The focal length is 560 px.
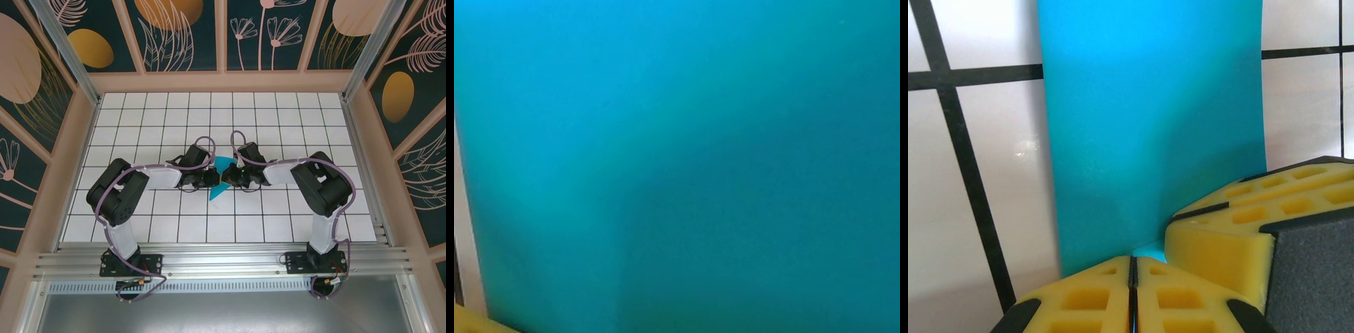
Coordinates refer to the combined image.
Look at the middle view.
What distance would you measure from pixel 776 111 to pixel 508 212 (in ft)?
0.195

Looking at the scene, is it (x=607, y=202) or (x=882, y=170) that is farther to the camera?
(x=607, y=202)

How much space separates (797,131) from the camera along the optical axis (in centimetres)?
6.3

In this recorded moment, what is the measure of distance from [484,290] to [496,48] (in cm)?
5.3

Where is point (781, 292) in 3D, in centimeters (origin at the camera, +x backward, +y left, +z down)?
(-6.9, -1.2, 1.5)

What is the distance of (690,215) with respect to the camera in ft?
0.248

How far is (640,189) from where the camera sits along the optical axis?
8.0 centimetres

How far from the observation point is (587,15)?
0.258 ft

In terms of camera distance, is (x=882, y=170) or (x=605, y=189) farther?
(x=605, y=189)

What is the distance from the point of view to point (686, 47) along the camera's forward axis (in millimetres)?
70

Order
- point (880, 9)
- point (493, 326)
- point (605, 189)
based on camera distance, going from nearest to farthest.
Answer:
point (880, 9) < point (605, 189) < point (493, 326)

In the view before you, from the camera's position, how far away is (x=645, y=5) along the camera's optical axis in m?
0.072

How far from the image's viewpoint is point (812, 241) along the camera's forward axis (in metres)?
0.065

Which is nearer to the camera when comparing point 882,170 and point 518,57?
point 882,170

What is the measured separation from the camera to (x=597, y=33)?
7.8cm

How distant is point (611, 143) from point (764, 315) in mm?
32

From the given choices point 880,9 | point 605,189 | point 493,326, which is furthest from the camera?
point 493,326

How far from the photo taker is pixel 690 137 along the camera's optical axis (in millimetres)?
72

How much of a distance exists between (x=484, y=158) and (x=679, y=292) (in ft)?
0.158

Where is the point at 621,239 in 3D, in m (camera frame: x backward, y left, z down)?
(-0.085, 0.009, 0.011)

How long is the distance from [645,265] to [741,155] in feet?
0.080

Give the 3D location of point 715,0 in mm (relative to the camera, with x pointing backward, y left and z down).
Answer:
(-66, -4, -19)
